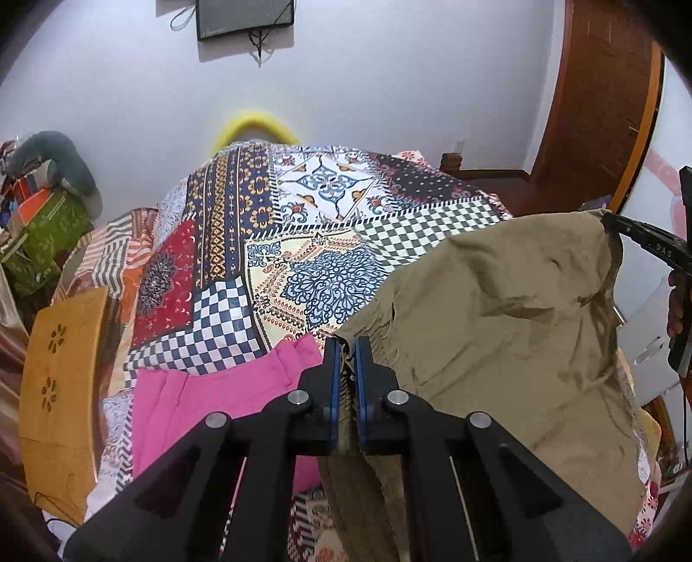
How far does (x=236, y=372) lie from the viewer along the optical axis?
0.289 m

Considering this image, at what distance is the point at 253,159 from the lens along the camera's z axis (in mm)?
469

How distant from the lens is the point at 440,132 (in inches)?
54.54

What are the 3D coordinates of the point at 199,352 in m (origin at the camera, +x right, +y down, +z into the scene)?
(-0.190, 0.095, 0.294)

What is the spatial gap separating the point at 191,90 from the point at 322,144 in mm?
727

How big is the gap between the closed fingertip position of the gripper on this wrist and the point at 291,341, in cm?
18.1

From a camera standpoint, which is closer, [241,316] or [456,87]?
[241,316]

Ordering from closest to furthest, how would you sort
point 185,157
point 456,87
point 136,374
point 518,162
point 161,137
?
point 136,374 → point 161,137 → point 185,157 → point 456,87 → point 518,162

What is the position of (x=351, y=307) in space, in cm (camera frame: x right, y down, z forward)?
(0.4, 3.3, 29.5)

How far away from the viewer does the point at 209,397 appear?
25.9cm

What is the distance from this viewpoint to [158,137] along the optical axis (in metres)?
0.867

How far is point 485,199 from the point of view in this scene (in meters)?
0.458

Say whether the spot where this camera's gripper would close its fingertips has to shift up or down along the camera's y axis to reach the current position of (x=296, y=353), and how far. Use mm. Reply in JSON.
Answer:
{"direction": "down", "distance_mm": 45}

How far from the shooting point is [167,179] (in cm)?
103.1

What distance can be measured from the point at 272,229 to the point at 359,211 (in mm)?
150

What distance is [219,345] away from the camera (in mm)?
298

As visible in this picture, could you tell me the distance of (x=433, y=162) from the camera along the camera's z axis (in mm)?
1556

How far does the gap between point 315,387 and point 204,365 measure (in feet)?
0.958

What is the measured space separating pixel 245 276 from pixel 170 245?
18.4 cm

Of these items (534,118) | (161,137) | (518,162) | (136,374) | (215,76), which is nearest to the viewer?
(136,374)

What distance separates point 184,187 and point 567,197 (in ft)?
7.533

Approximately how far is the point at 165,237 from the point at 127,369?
0.256m

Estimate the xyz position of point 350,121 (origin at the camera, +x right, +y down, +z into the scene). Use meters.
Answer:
(0.018, -0.801, 1.188)

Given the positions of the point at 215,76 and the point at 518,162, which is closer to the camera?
the point at 215,76

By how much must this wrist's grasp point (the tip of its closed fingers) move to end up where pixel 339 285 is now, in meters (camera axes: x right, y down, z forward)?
(-0.009, -0.027, 0.182)

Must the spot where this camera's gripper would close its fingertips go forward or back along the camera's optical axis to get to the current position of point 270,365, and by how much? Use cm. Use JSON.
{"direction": "forward", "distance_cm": 14.3}
